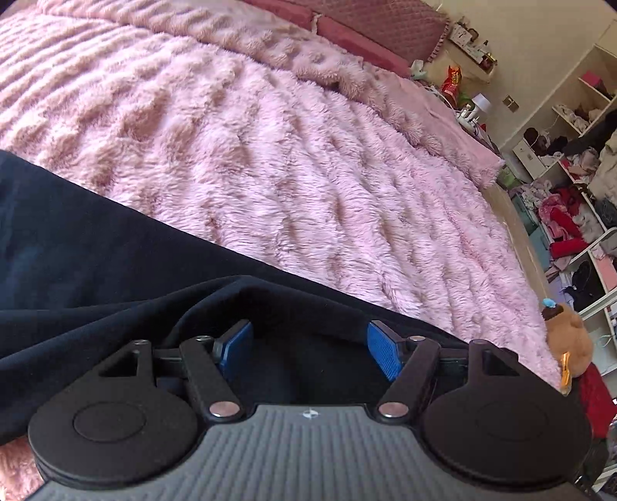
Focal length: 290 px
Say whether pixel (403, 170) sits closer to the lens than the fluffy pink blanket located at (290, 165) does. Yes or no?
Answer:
No
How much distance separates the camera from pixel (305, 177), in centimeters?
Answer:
Roughly 35.5cm
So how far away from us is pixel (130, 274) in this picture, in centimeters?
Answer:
Roughly 17.6cm
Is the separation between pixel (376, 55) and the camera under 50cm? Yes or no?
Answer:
No
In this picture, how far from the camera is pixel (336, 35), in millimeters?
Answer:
Roughly 1146mm
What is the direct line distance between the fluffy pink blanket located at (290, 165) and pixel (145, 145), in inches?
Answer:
Roughly 7.1in
